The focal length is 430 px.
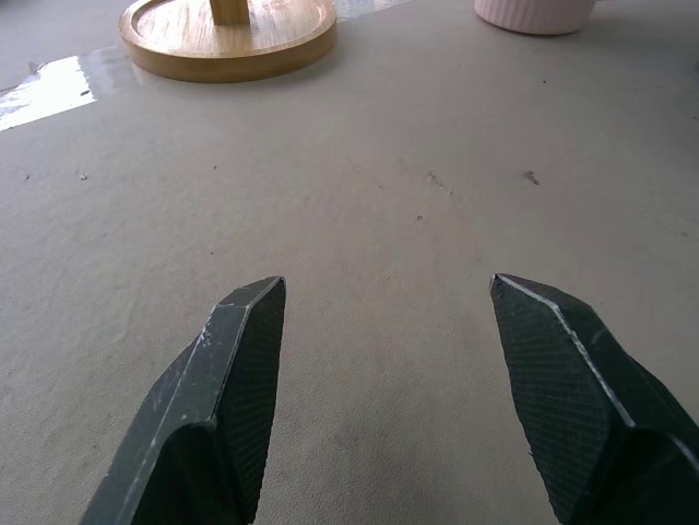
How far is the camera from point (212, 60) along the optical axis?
23.8 cm

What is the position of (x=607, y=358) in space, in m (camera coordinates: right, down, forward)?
(0.039, 0.015, 0.065)

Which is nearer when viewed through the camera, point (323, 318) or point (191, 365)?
point (191, 365)

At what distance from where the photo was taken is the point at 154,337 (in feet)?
0.443

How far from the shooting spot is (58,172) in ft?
0.628

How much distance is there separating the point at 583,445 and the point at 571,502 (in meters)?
0.010

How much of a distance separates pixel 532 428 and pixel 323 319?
73mm

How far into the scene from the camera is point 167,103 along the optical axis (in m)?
0.235

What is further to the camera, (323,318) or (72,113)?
(72,113)

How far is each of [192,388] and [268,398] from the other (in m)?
0.027

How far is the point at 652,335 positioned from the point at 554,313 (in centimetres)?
8.6

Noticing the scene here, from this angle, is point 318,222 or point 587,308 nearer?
point 587,308

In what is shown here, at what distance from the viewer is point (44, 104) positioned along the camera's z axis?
0.767 ft

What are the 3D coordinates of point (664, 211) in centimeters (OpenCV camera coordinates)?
(12.9, -2.1, 17.7)

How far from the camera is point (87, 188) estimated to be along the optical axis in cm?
18.5

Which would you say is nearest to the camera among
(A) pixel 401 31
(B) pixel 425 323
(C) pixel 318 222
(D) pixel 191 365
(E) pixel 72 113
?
(D) pixel 191 365

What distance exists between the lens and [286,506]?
0.338ft

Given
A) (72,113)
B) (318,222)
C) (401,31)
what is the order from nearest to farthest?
1. (318,222)
2. (72,113)
3. (401,31)

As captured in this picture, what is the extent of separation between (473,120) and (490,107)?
0.018 m

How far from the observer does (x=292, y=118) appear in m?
0.224

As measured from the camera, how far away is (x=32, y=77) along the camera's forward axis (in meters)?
0.255

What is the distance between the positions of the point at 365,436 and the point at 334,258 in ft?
0.216

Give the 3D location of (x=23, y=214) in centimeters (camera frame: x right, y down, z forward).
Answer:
(-13.3, -1.9, 17.2)
